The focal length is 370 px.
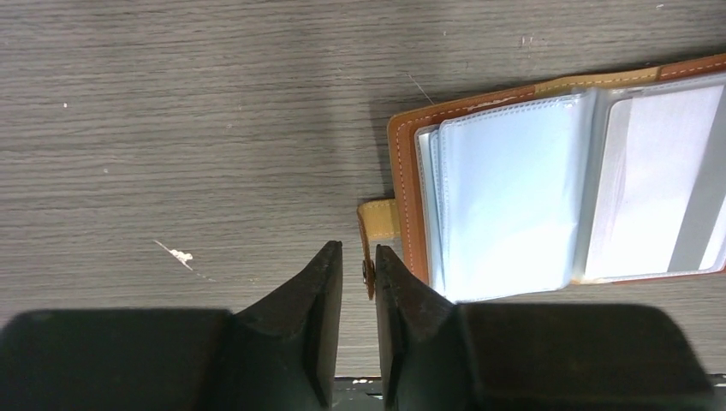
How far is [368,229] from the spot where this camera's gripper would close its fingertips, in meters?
0.03

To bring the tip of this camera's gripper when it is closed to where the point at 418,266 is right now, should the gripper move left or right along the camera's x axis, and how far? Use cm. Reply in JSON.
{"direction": "right", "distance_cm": 2.8}

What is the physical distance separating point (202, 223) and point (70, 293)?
9.8 cm

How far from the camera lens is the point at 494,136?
5.50 inches

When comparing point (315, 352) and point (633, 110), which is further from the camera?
point (633, 110)

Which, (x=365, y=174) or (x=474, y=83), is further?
(x=365, y=174)

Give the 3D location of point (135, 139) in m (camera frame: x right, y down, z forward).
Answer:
(-0.098, -0.029, 0.158)

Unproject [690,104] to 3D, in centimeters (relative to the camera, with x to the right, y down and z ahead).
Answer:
(11.6, -3.7, 13.0)

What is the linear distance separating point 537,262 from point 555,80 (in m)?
0.08

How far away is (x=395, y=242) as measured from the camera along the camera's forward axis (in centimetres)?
17.6

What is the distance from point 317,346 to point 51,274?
0.20m

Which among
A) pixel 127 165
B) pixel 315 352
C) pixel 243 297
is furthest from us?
pixel 243 297

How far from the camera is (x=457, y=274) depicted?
172mm

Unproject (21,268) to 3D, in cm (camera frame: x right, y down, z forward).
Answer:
(-18.3, 3.2, 19.6)

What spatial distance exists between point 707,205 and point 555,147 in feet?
0.23

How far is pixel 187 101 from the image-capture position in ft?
0.49

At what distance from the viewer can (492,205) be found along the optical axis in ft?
0.51

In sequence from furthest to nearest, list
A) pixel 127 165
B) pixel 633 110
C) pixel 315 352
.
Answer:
pixel 127 165 > pixel 633 110 > pixel 315 352

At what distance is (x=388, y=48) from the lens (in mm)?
137

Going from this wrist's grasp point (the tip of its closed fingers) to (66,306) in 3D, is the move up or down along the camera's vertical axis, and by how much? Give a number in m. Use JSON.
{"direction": "down", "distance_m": 0.038}

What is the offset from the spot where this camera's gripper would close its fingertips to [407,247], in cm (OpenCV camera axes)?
(2.3, 0.0, 1.9)

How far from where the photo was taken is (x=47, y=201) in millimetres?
175

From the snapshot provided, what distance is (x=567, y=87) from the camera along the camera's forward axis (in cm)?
13.7

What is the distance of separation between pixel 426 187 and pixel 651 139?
8.5cm

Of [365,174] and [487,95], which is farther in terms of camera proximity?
[365,174]

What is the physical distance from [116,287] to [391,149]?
0.560ft

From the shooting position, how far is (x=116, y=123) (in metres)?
0.15
